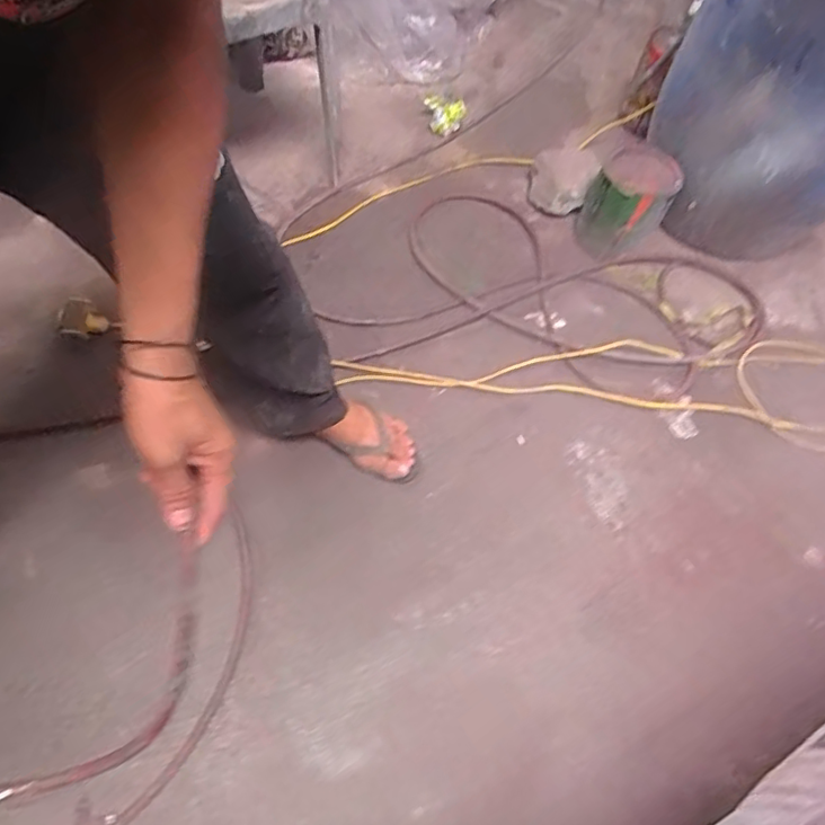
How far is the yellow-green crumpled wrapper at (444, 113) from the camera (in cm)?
162.8
